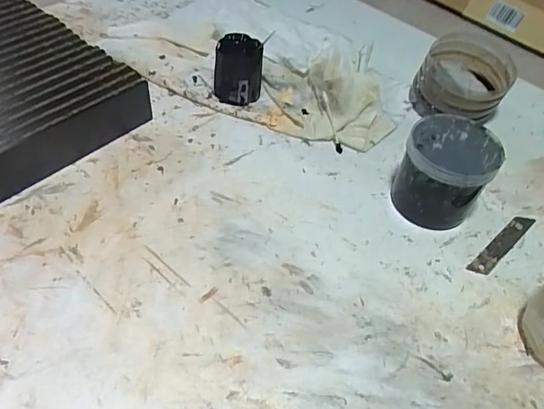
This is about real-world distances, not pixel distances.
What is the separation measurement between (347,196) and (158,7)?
44.9 cm

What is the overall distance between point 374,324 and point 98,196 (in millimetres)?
283

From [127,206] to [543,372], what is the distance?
38.4 centimetres

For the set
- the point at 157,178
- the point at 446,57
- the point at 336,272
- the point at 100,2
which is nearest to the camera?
the point at 336,272

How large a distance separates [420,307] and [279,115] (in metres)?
0.268

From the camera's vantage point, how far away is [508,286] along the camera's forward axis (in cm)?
42.6

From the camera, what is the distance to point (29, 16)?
575mm

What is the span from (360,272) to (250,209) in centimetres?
12.0

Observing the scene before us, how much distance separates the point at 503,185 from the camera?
50.9 centimetres

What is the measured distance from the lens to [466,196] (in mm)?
445

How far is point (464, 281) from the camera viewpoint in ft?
1.397

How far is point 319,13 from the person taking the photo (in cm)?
73.0

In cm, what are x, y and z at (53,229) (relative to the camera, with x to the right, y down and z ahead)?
(-19.8, 2.3, 42.7)

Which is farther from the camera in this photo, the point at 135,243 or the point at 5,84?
the point at 5,84

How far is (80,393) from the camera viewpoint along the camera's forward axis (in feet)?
1.097

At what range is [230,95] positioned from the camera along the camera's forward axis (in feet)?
1.800

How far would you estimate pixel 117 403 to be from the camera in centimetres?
33.3

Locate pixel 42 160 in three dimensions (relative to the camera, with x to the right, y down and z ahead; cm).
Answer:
(-22.7, -4.4, 46.7)

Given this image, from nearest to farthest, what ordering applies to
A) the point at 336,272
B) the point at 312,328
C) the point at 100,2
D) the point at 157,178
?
the point at 312,328 → the point at 336,272 → the point at 157,178 → the point at 100,2

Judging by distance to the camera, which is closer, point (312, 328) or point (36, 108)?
point (312, 328)

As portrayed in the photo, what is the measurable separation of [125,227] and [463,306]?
1.012 ft

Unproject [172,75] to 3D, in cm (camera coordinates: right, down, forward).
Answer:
(-12.1, -15.7, 57.6)

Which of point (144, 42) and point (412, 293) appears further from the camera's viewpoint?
point (144, 42)
